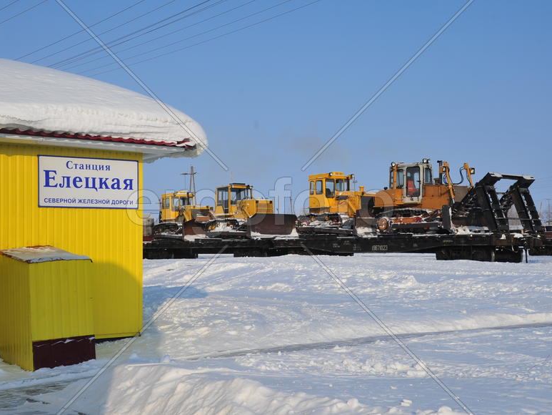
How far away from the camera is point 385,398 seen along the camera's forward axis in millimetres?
4782

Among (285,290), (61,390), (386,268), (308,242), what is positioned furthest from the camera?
(308,242)

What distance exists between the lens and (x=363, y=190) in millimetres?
30759

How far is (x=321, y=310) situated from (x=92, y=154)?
15.5ft

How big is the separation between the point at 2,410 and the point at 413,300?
870 cm

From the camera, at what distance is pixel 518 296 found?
12359 mm

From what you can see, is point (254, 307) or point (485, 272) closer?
point (254, 307)

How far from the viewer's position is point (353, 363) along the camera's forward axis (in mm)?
6830

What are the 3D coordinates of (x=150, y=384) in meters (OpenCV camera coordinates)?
(-1.15, 1.61, 5.63)

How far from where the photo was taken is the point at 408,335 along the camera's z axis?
8881mm

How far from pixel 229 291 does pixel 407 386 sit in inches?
363

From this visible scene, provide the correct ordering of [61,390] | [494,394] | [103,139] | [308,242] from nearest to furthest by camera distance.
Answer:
[494,394] → [61,390] → [103,139] → [308,242]

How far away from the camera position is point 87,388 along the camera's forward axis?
597cm

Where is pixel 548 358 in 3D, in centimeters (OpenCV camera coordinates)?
(300, 165, 689)

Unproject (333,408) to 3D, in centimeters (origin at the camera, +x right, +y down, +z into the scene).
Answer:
(41, 142, 439)

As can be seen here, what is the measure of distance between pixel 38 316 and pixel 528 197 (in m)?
19.6

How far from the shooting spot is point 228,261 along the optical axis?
69.8 feet

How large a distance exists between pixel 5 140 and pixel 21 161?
431 mm

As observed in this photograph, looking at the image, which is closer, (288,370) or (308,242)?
(288,370)

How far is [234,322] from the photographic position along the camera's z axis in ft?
31.5

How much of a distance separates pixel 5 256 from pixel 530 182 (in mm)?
19543

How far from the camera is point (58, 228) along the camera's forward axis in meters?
8.32

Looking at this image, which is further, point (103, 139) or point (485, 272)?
point (485, 272)
